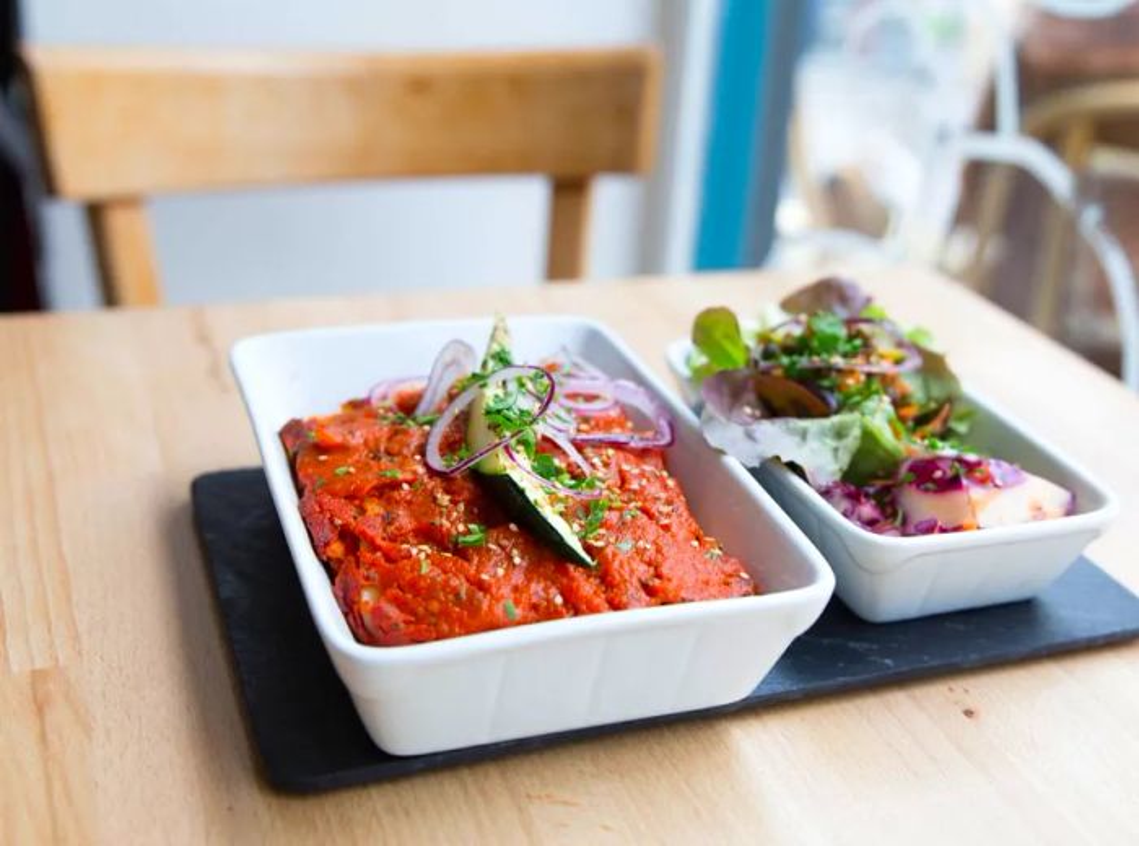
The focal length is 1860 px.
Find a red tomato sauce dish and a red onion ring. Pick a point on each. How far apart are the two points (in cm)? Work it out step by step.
Red tomato sauce dish: pixel (498, 501), depth ≈ 59.0 cm
Red onion ring: pixel (467, 401), depth ≈ 62.0 cm
Difference across the image ≈ 3.4 cm
Depth difference = 62.0 − 59.0 = 3.0 cm
Straight-line distance = √(difference across the image² + depth difference²) = √(3.4² + 3.0²) = 4.5 cm
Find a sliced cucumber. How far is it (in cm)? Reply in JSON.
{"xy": [510, 472], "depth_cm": 58.1}
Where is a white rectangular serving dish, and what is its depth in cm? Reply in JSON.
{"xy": [549, 649], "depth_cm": 52.9}
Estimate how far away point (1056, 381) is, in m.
0.839
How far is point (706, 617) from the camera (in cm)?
53.8
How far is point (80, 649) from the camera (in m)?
0.593
